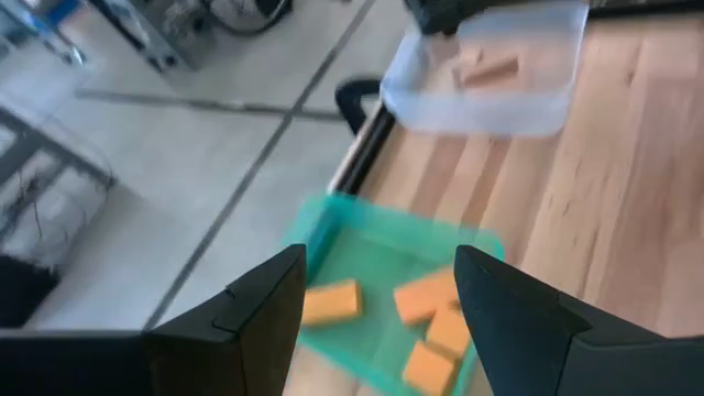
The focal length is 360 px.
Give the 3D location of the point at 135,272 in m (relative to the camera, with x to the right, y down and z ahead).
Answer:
(-1.278, 0.415, 2.066)

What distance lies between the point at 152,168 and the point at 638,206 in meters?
2.949

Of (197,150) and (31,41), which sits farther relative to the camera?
(31,41)

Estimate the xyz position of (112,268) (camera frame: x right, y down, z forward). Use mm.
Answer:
(-1484, 415, 2166)

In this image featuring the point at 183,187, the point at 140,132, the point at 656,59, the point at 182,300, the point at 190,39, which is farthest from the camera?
the point at 190,39

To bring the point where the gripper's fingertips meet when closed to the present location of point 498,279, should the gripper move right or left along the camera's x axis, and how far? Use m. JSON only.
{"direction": "right", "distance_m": 0.023}

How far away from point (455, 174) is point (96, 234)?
9.324 feet

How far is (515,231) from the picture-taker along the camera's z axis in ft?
1.018

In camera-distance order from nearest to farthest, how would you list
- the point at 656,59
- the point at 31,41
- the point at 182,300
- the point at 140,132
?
1. the point at 656,59
2. the point at 182,300
3. the point at 140,132
4. the point at 31,41

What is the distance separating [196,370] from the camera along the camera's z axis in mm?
42

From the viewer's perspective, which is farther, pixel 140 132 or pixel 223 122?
pixel 140 132

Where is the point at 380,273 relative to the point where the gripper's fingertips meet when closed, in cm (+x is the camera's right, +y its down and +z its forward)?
(1.4, 5.0, 23.1)

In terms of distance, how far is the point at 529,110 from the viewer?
329mm

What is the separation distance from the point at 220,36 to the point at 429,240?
387.3cm

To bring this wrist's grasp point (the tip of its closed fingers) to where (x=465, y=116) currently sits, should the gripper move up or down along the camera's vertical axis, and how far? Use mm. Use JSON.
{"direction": "up", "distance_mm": 108}

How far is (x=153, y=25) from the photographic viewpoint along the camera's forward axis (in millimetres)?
3199

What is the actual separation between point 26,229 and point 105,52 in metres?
3.268

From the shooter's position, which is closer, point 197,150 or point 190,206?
point 190,206

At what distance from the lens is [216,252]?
187.5cm

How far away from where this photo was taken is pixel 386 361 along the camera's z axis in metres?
0.294

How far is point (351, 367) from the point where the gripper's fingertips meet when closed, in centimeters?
17.5

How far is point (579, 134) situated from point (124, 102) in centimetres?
429.1

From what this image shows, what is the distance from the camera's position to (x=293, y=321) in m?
0.087

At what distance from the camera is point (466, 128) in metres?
0.387

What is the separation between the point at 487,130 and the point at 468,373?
0.807ft

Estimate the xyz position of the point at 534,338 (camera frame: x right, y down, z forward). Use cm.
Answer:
(3.6, 2.7, 7.0)

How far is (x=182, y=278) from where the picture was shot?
1.877 meters
